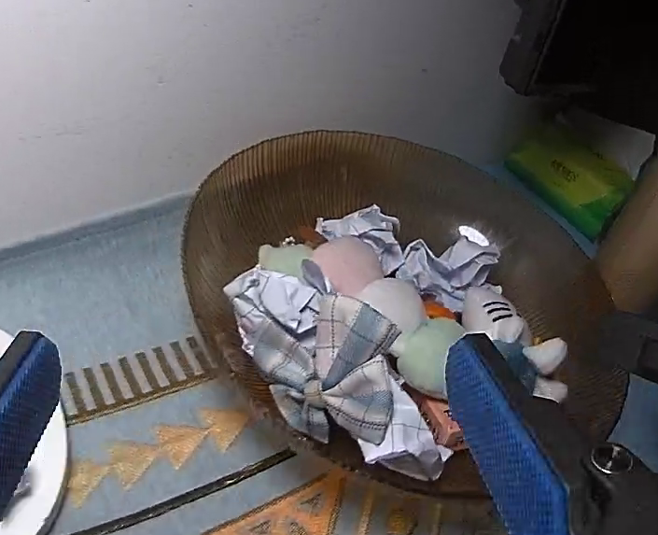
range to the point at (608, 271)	35.5 centimetres
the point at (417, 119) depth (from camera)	46.3 centimetres
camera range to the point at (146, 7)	25.4 centimetres
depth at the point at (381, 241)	36.8 centimetres
